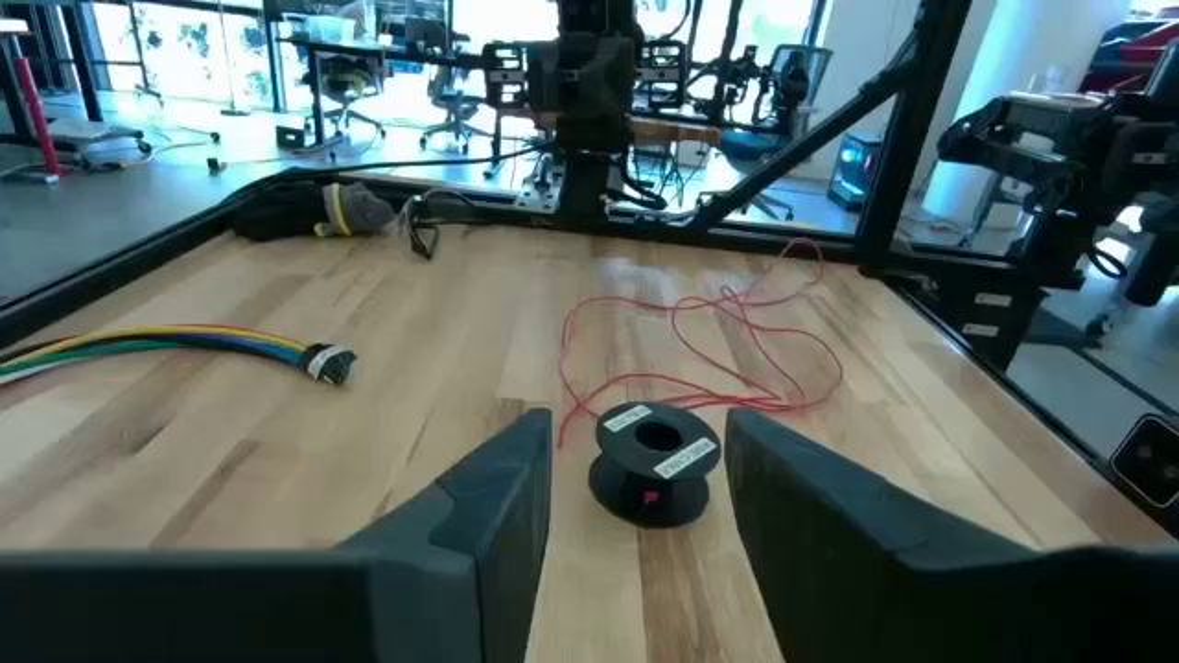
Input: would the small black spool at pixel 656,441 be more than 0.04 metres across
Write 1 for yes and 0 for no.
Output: 1
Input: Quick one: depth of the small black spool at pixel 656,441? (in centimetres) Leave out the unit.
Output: 33.3
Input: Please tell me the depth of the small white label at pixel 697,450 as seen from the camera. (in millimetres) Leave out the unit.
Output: 317
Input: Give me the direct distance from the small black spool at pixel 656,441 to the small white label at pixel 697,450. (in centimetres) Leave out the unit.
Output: 2.5
